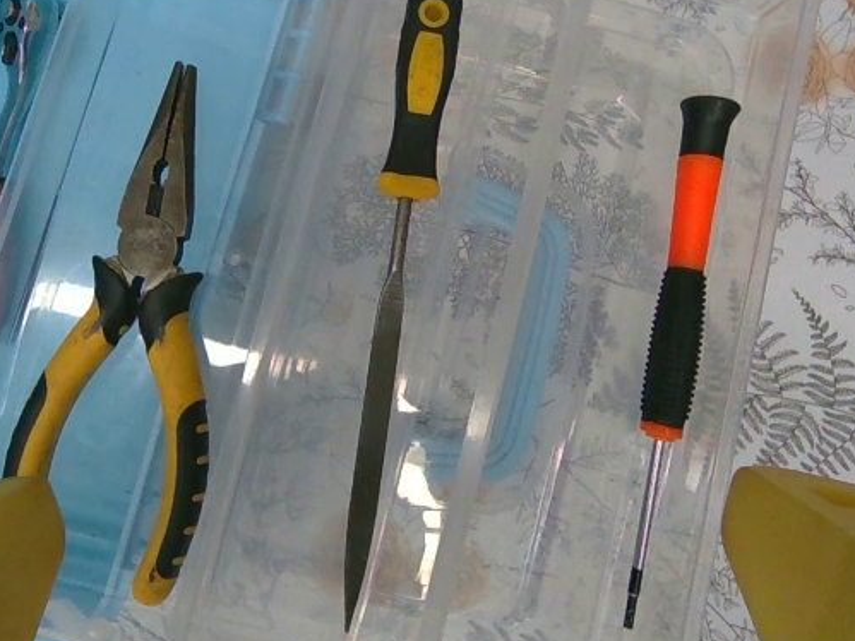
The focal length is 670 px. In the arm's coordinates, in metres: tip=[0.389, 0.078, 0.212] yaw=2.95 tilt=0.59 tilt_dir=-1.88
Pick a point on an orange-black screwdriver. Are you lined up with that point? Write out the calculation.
Orange-black screwdriver: pixel (681, 321)
Where the gripper would land: (365, 431)
Gap right in the picture ≈ 0.084 m
Gap up in the picture ≈ 0.027 m
Picture right, in the arm's axes = (cos(yaw), sin(yaw)) = (cos(2.95), sin(2.95)) = (-0.982, 0.190)
Picture up, in the arm's axes = (-sin(yaw), cos(yaw)) = (-0.190, -0.982)
Move = gap right × picture right + gap up × picture up = 0.084 × (-0.982, 0.190) + 0.027 × (-0.190, -0.982) = (-0.088, -0.011) m
Target = tip + move = (0.389, 0.078) + (-0.088, -0.011) = (0.301, 0.067) m
Distance to move = √((-0.088)² + (-0.011)²) = 0.089 m
Lined up (within 0.02 m)? 0.089 ≥ 0.02, so no
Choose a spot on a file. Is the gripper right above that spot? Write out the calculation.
File: pixel (384, 362)
Where the gripper would land: (365, 431)
Gap right in the picture ≈ 0.006 m
Gap up in the picture ≈ 0.017 m
Picture right, in the arm's axes = (cos(yaw), sin(yaw)) = (cos(2.95), sin(2.95)) = (-0.982, 0.190)
Picture up, in the arm's axes = (-sin(yaw), cos(yaw)) = (-0.190, -0.982)
Move = gap right × picture right + gap up × picture up = 0.006 × (-0.982, 0.190) + 0.017 × (-0.190, -0.982) = (-0.009, -0.016) m
Target = tip + move = (0.389, 0.078) + (-0.009, -0.016) = (0.380, 0.062) m
Distance to move = √((-0.009)² + (-0.016)²) = 0.018 m
Lined up (within 0.02 m)? 0.018 < 0.02, so yes
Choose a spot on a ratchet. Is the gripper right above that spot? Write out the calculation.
Ratchet: pixel (4, 131)
Where the gripper would land: (365, 431)
Gap right in the picture ≈ -0.145 m
Gap up in the picture ≈ 0.113 m
Picture right, in the arm's axes = (cos(yaw), sin(yaw)) = (cos(2.95), sin(2.95)) = (-0.982, 0.190)
Picture up, in the arm's axes = (-sin(yaw), cos(yaw)) = (-0.190, -0.982)
Move = gap right × picture right + gap up × picture up = -0.145 × (-0.982, 0.190) + 0.113 × (-0.190, -0.982) = (0.121, -0.139) m
Target = tip + move = (0.389, 0.078) + (0.121, -0.139) = (0.510, -0.061) m
Distance to move = √(0.121² + (-0.139)²) = 0.184 m
Lined up (within 0.02 m)? 0.184 ≥ 0.02, so no
